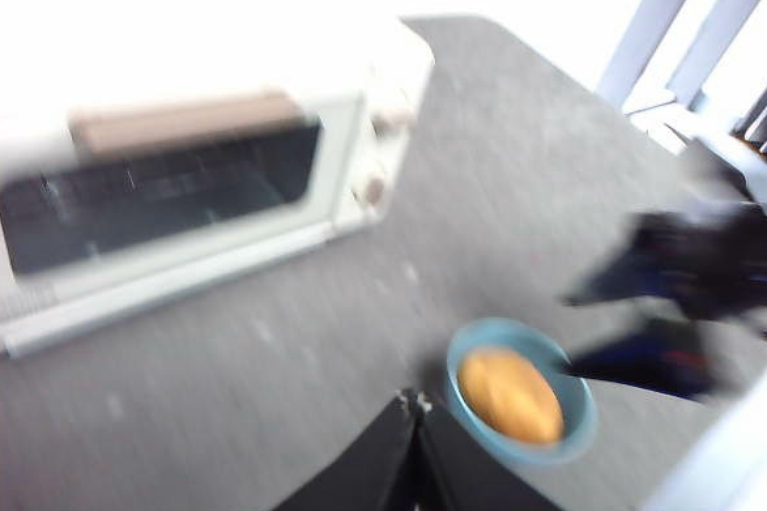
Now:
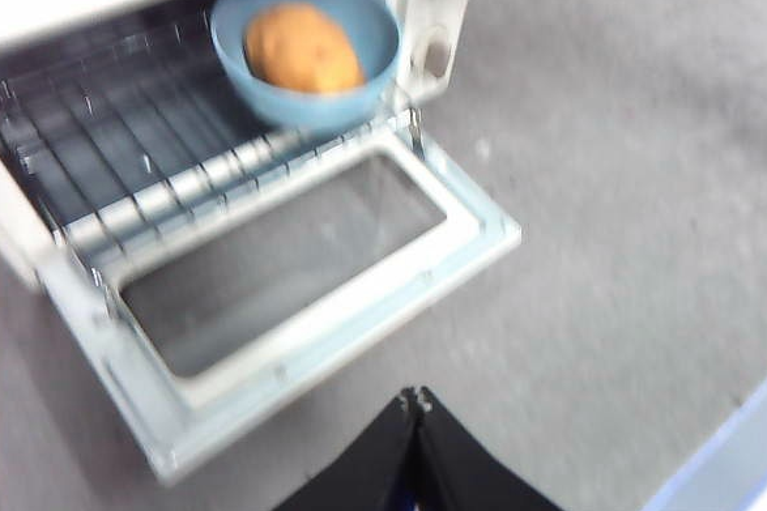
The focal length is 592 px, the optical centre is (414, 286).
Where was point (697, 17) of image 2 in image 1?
[585, 191]
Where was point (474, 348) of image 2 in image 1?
hidden
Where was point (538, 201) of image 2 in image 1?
[456, 323]
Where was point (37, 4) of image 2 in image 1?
[42, 90]
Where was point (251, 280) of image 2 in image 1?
[179, 372]
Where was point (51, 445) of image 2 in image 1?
out of view
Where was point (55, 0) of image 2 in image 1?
[59, 90]
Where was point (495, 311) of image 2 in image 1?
hidden
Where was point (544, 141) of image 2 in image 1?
[461, 274]
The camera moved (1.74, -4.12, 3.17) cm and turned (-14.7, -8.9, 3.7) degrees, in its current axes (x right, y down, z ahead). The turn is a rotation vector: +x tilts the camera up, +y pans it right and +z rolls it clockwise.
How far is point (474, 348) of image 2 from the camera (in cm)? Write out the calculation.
Same point in image 1: hidden, so can't triangulate
Depth ≈ 44.7 cm
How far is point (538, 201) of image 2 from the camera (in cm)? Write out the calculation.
Same point in image 1: (456, 323)
Lens distortion: small
Corrected for the turn = (456, 323) rotated by (14.7, 8.9, -3.7) degrees = (550, 162)
Disparity in y = 162 − 201 = -39 px
Pixels from centre = 162 − 286 = -124 px
Depth = (focal length × move down − pixels from centre × move ahead) / disparity = (592 × (-4.12) − (-124) × 3.17) / (-39) = (-2439.04 − (-393.08)) / (-39) = -2045.96 / (-39) = 52.5 cm
